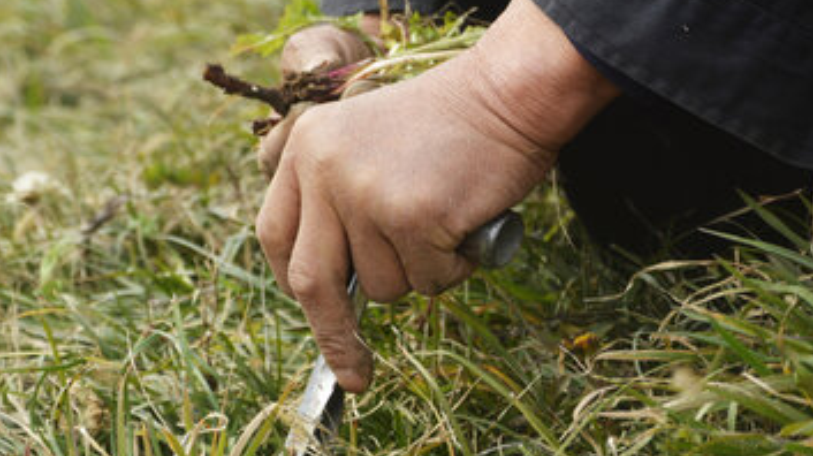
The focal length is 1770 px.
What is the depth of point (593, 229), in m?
0.736
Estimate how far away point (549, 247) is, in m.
0.758
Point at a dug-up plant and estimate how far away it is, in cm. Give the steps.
Location: (381, 67)
Edge pixels: (208, 81), (484, 26)
Apparent size = √((484 − 208)² + (81 − 26)²) = 281 px
Real size ≈ 10.8 cm
Distance from the camera = focal length × real size ÷ apparent size = 1770 × 10.8 ÷ 281 = 68.0 cm
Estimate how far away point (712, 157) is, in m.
0.673
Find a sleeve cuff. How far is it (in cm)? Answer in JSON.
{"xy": [701, 42], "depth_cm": 57.8}
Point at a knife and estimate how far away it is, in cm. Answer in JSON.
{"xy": [323, 381], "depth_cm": 66.7}
